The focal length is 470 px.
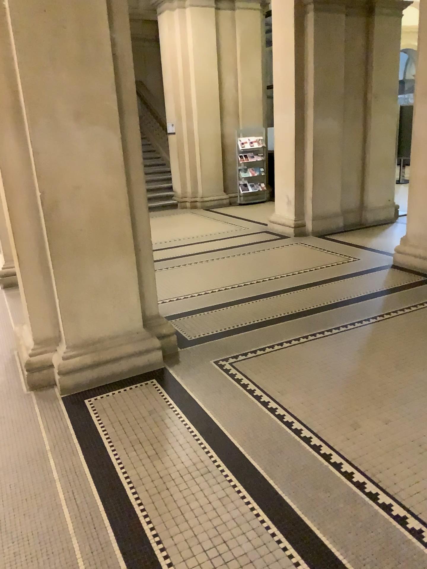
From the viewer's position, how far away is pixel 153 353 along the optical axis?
3307mm

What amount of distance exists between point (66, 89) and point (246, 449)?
88.9 inches

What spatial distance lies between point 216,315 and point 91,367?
138 cm

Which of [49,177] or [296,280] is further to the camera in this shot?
[296,280]

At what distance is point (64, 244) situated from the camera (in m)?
2.96

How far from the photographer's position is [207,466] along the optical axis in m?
2.33

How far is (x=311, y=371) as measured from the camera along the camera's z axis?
3.17m

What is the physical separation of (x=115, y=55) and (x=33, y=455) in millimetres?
2405

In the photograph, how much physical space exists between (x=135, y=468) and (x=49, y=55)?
7.50 feet

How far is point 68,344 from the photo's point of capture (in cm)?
319

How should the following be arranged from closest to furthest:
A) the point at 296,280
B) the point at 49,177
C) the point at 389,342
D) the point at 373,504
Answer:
the point at 373,504 → the point at 49,177 → the point at 389,342 → the point at 296,280

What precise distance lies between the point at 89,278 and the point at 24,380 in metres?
0.87

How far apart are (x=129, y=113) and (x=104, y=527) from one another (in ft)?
7.63

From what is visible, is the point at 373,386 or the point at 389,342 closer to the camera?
the point at 373,386

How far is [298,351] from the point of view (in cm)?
348

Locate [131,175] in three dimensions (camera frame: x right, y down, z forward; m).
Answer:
(-0.52, -0.66, 3.04)

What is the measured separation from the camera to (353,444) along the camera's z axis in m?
2.42

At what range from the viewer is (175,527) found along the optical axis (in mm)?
1979

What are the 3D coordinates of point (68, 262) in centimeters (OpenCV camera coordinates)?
(-91, -10, 300)

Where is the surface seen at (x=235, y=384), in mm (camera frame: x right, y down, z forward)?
(151, 693, 3074)

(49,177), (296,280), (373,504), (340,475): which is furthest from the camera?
(296,280)

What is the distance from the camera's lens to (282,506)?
2043mm

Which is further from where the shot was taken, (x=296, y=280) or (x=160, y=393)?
(x=296, y=280)
